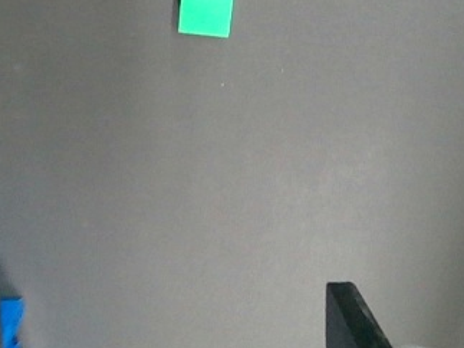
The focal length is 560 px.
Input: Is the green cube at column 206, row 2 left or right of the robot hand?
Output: right
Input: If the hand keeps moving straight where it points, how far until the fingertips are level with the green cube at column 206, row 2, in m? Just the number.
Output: 0.229
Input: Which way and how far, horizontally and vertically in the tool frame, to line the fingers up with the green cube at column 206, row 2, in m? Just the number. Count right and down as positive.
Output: [0.014, -0.116]
